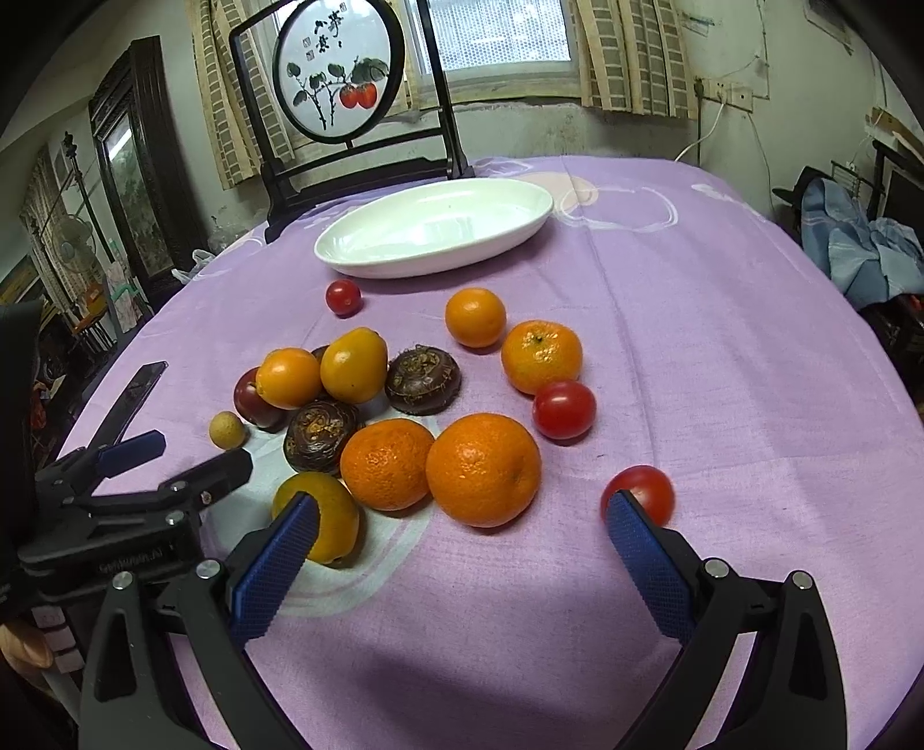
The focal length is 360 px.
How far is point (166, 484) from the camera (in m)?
0.10
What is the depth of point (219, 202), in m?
1.16
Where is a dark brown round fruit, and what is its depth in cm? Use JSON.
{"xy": [425, 378], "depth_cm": 18.6}
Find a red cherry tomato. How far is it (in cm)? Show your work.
Pixel: (566, 404)
Endpoints: (532, 410), (595, 410)
Apparent size = 595 - 532 = 63 px
Actual size ≈ 2.9 cm
Depth = focal length * actual size / apparent size = 360 * 2.9 / 63 = 16.6 cm
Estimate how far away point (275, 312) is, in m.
0.31
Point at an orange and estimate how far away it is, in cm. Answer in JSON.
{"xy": [485, 462], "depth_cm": 12.3}
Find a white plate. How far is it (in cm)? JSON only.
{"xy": [434, 227], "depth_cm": 37.8}
